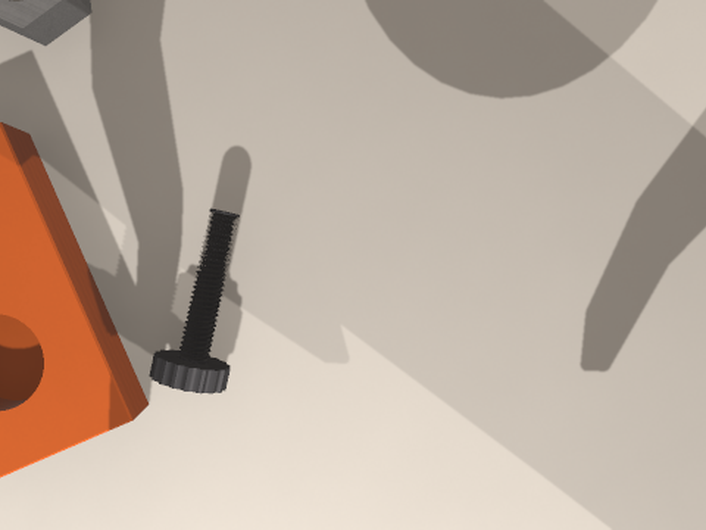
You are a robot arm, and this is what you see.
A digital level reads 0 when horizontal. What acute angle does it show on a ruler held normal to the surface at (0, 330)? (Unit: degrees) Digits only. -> 90
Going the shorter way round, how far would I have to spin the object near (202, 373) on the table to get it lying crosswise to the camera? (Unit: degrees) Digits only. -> 77
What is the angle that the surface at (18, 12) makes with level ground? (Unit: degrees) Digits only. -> 0
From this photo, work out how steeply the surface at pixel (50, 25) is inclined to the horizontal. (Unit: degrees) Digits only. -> 90
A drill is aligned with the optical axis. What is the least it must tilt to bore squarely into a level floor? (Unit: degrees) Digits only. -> 4
